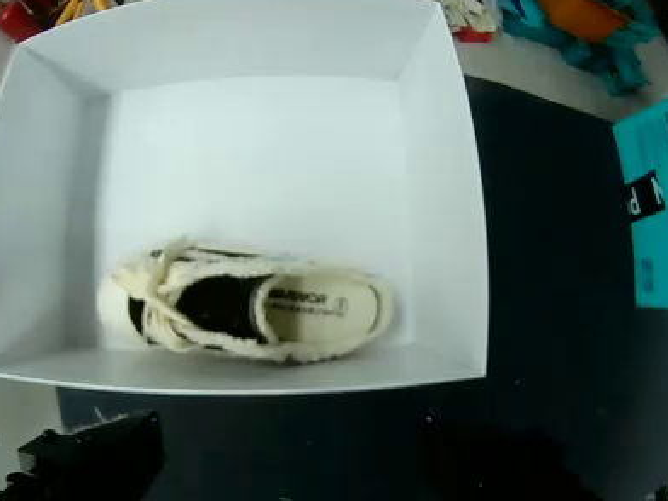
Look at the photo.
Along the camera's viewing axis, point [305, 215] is 13.7 inches out.
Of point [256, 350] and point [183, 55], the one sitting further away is point [183, 55].
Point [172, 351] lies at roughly 12.1 inches from the camera.
